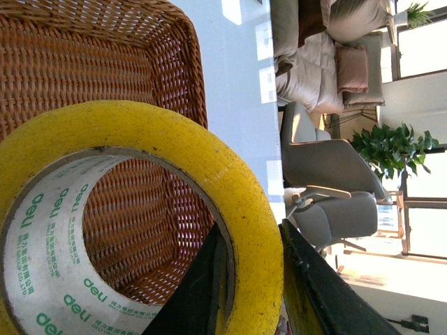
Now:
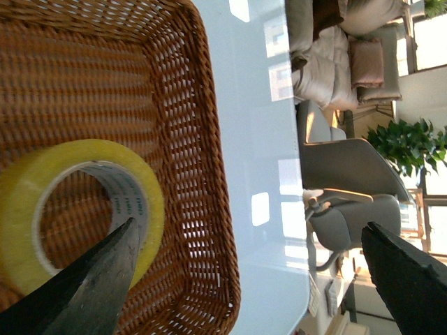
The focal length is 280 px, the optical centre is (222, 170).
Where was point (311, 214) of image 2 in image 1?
[294, 209]
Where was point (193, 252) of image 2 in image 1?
[181, 224]
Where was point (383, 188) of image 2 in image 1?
[362, 186]
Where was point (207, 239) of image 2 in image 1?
[193, 213]
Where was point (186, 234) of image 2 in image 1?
[176, 208]
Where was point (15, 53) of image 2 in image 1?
[51, 55]
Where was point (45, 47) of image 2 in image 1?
[72, 50]
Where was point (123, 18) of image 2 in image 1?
[132, 27]
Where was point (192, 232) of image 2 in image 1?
[181, 206]
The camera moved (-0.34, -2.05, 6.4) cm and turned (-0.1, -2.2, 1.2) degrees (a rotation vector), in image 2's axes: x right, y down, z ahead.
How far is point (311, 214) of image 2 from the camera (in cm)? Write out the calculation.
In image 1: (294, 209)
Lens distortion: small
With the camera's turn undone = (294, 209) rotated by (0.1, 2.2, -1.2) degrees = (306, 207)
Parallax in y = 207 - 214 = -7 px, too small to triangulate
Depth by eye ~ 131.1 cm
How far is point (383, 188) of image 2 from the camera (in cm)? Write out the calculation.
In image 1: (362, 186)
Lens distortion: small
With the camera's turn undone = (362, 186) rotated by (0.1, 2.2, -1.2) degrees = (376, 183)
Parallax in x = 376 - 383 = -7 px, too small to triangulate
Depth by eye ~ 126.8 cm
